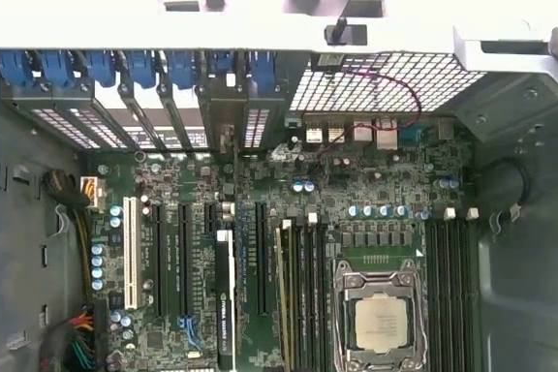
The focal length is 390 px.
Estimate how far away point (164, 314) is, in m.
0.304
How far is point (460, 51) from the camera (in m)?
0.182
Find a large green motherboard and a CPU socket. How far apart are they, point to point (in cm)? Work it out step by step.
Large green motherboard: at (348, 205), depth ≈ 32.1 cm
CPU socket: at (378, 325), depth ≈ 31.2 cm
Offset in the image plane ≈ 10.0 cm
Depth offset = 32.1 - 31.2 = 0.9 cm
Total distance = √(offset in the image plane² + depth offset²) = √(10.0² + 0.9²) = 10.0 cm
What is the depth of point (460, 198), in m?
0.329
